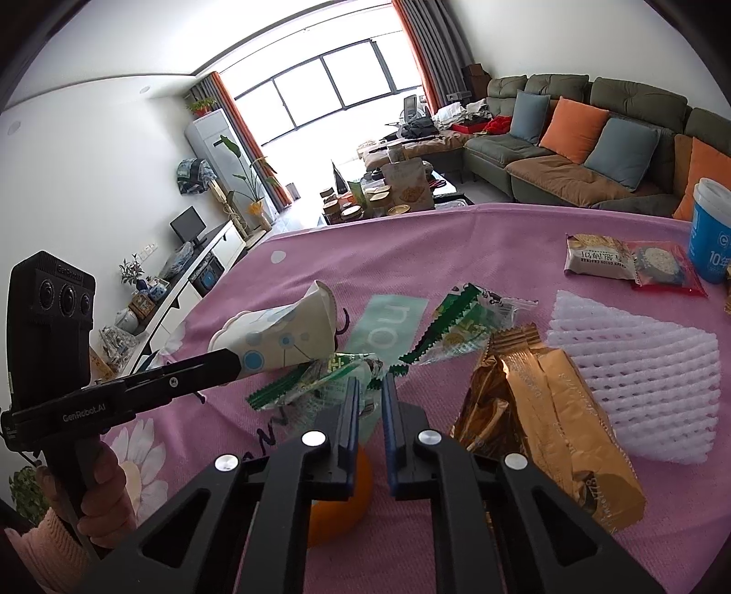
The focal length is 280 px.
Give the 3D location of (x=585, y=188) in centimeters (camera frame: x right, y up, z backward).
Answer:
(88.2, 51.8, -79.1)

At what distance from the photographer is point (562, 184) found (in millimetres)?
884

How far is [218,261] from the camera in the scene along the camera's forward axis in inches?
89.31

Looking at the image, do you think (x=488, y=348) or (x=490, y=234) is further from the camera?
(x=490, y=234)

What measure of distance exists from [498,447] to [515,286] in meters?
0.122

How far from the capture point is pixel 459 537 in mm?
43

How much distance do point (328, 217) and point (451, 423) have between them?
105.4 cm

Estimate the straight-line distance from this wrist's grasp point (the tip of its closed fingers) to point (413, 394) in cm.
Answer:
3.3

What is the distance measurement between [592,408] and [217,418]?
23.6cm

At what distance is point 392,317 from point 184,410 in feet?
0.665

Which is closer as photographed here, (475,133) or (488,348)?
(488,348)

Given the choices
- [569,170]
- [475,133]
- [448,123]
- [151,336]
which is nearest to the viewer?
[569,170]

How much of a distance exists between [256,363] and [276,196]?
149.29 inches

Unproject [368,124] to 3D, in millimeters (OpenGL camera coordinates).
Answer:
(-8, 3262, -3954)

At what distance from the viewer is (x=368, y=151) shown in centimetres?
250.2

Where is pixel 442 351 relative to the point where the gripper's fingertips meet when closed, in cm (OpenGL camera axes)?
(4.1, 1.7, -2.8)

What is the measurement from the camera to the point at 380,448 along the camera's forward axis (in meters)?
0.133

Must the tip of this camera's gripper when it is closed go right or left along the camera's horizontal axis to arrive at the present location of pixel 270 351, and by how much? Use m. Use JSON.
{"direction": "left", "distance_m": 0.056}

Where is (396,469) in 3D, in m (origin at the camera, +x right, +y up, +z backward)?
(0.008, -0.042, -0.069)

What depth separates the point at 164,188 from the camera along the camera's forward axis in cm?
206.1

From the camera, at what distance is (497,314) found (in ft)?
0.497

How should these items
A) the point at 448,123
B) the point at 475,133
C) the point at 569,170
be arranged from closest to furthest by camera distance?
the point at 569,170 → the point at 475,133 → the point at 448,123

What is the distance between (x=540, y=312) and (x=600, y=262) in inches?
2.72

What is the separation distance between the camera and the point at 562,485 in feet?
0.206

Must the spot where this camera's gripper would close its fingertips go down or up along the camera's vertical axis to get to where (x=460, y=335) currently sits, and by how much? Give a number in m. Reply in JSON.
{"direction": "up", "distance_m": 0.026}

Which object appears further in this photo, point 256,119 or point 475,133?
point 256,119

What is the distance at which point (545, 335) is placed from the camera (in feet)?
0.460
